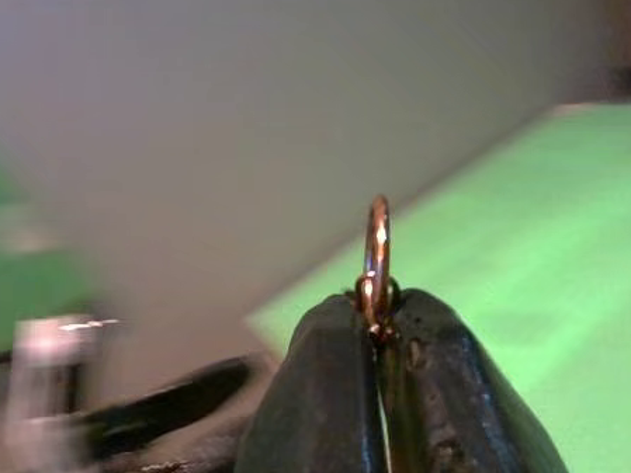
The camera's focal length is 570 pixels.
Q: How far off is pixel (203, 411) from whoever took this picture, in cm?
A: Approx. 30.7 cm
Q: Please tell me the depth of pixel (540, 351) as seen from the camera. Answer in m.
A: Approx. 0.381 m
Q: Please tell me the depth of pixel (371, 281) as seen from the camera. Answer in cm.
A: Approx. 9.2 cm
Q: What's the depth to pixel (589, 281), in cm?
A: Approx. 42.0 cm
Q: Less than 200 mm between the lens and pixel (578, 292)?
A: No
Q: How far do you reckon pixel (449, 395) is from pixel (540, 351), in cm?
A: Approx. 35.2 cm
